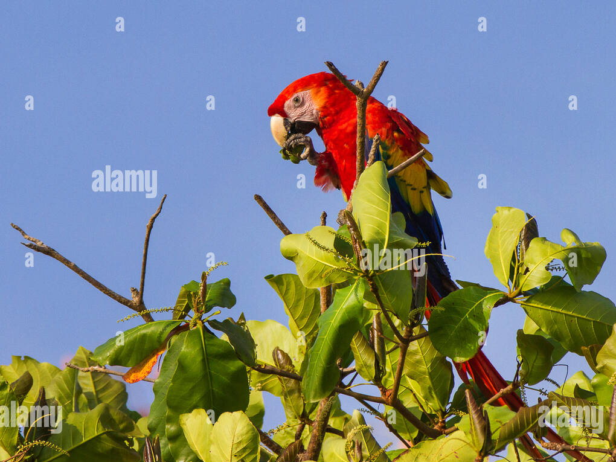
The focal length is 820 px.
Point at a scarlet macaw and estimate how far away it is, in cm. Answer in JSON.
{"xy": [405, 185], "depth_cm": 128.3}
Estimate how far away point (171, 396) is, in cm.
58.1
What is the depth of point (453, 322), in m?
0.584
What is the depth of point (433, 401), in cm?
68.4
